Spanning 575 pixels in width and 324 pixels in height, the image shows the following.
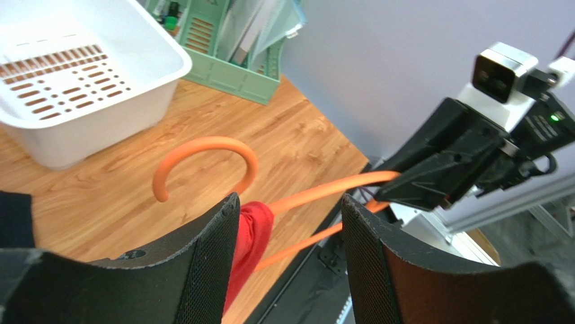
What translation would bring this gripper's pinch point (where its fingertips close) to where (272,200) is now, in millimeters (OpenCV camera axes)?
(-41, 59, 494)

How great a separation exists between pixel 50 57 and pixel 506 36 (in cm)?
88.8

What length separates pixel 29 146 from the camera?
0.40m

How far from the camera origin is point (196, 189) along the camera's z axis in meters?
0.58

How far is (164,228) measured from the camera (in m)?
0.51

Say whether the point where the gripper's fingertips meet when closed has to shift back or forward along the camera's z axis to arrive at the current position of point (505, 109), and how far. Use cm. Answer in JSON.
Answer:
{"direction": "forward", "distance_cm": 11.8}

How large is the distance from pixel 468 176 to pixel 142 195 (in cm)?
50.5

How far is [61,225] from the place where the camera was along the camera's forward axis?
1.464ft

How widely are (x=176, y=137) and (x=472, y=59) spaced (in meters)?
0.66

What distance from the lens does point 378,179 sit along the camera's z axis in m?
0.26

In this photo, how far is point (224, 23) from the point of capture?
771mm

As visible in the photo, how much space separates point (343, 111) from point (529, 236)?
2.82 meters

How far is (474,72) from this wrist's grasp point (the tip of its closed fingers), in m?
0.24

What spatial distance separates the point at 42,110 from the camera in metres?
0.49

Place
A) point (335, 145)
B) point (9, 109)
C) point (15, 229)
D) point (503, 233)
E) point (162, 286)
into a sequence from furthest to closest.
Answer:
point (503, 233) > point (335, 145) > point (9, 109) > point (15, 229) > point (162, 286)

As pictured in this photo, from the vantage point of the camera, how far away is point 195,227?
3.92 inches

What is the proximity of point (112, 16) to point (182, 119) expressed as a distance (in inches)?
9.02

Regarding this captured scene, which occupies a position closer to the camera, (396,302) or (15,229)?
(396,302)

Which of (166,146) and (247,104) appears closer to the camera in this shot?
(166,146)

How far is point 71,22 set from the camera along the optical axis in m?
0.60

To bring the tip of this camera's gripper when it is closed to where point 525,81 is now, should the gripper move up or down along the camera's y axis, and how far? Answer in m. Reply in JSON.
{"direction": "up", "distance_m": 0.090}

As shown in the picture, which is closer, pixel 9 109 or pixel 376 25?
pixel 9 109

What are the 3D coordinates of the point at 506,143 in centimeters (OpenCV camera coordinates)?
(19.2, -1.9, 25.9)

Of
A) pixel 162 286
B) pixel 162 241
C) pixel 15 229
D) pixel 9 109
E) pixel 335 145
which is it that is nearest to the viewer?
pixel 162 286

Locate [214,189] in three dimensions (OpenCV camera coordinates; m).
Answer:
(-0.158, 0.050, 0.593)

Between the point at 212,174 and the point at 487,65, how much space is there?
0.50 m

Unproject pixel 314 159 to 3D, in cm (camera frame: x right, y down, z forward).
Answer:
(5.9, -1.3, 76.3)
